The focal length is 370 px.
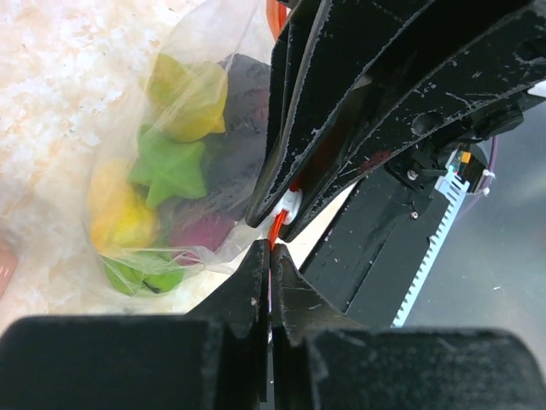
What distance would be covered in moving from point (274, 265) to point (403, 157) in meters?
0.400

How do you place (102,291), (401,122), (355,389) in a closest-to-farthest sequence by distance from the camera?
(355,389) < (401,122) < (102,291)

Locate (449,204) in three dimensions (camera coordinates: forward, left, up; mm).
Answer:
(483, -230, 0)

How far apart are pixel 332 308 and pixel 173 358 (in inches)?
2.25

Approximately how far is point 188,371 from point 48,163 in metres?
0.374

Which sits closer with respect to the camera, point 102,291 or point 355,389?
point 355,389

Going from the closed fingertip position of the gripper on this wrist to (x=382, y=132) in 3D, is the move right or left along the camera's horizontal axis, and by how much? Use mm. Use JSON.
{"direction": "right", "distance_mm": 34}

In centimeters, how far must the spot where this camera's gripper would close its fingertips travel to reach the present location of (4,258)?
23.2

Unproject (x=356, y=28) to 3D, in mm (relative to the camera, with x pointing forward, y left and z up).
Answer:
(85, -19, 40)

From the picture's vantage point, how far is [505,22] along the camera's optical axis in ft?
0.233

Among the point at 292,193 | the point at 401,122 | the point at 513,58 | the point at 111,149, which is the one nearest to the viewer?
the point at 513,58

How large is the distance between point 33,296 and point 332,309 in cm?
31.6

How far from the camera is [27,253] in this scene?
0.314 m

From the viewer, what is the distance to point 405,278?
0.428 metres

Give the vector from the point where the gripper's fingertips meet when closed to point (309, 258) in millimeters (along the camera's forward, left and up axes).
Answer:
(252, -41, -38)

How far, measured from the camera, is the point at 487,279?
471 millimetres

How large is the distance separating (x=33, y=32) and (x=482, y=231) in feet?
1.898

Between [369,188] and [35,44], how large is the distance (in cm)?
39.5

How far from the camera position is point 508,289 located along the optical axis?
47.8 centimetres

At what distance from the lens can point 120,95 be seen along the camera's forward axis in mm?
382

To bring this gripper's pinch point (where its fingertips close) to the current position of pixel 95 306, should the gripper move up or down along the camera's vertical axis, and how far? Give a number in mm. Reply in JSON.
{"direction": "down", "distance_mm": 70}

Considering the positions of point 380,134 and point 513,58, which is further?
point 380,134

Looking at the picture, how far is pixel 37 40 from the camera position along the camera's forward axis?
1.211 ft

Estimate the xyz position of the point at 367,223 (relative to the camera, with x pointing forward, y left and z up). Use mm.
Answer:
(436, -111, -22)

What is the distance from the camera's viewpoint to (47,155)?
0.341m

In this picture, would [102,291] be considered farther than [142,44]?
No

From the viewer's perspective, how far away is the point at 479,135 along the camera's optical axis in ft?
1.361
